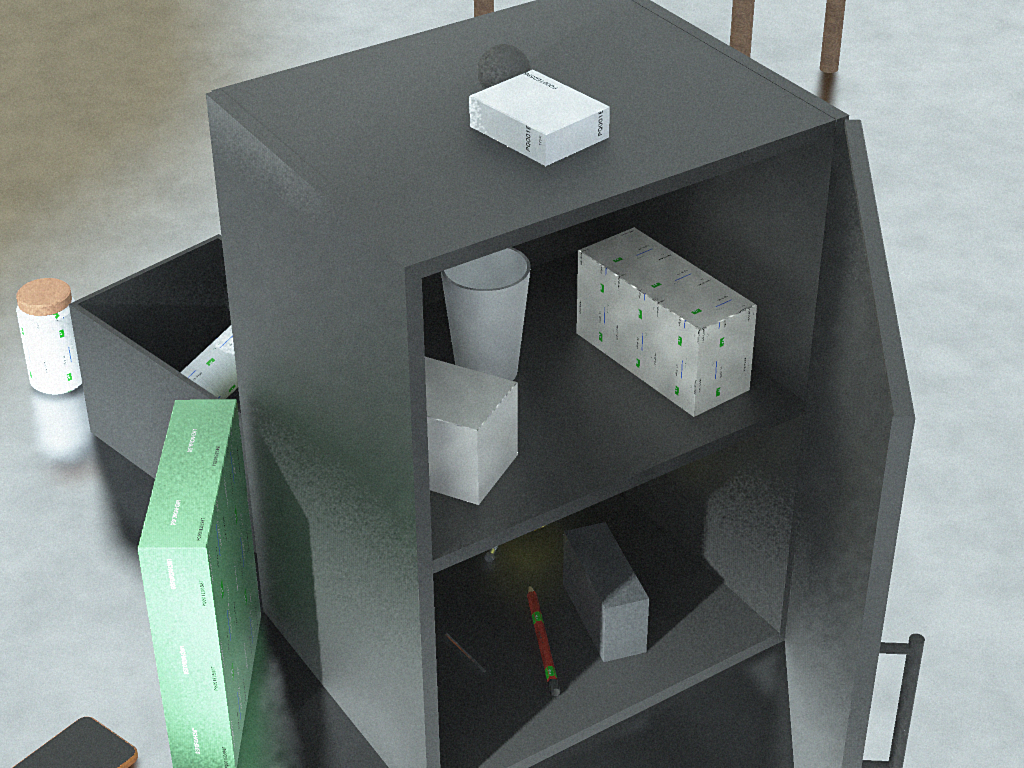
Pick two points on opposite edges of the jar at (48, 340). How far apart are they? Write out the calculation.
Physical span: about 13.2 cm
Edges: (43, 278), (53, 393)
Span in the image = sqrt((53 - 43)^2 + (393 - 278)^2) = 115 px
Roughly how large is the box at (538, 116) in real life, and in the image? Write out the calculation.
Physical span: about 9.5 cm
Edges: (484, 90), (593, 144)
Span in the image = sqrt((593 - 484)^2 + (144 - 90)^2) = 122 px
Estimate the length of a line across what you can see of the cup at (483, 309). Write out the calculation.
Physical span: about 6.7 cm
Edges: (446, 305), (523, 315)
Span in the image = sqrt((523 - 446)^2 + (315 - 305)^2) = 78 px
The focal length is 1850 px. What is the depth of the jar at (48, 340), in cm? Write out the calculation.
Depth = focal length * physical span / span in the image = 1850 * 13.2 / 115 = 212.3 cm
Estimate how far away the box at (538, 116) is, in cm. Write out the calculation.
Depth = focal length * physical span / span in the image = 1850 * 9.5 / 122 = 144.1 cm
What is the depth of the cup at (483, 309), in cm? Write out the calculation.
Depth = focal length * physical span / span in the image = 1850 * 6.7 / 78 = 158.9 cm
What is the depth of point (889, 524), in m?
1.186
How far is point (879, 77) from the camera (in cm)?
275.8
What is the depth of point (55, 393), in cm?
210.8
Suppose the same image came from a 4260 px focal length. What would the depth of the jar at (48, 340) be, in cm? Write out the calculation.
Depth = focal length * physical span / span in the image = 4260 * 13.2 / 115 = 489.0 cm
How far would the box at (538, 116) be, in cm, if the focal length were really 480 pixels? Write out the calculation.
Depth = focal length * physical span / span in the image = 480 * 9.5 / 122 = 37.4 cm
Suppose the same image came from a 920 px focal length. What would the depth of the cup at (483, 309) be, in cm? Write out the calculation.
Depth = focal length * physical span / span in the image = 920 * 6.7 / 78 = 79.0 cm
